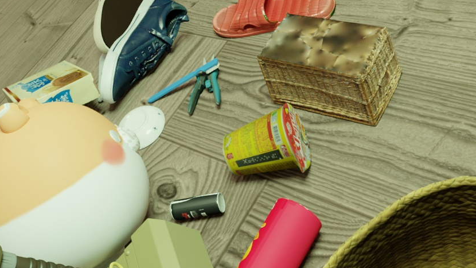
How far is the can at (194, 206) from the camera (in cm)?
81.3
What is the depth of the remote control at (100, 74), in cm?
115.2
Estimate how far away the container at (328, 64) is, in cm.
83.5
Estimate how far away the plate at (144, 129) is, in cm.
99.9
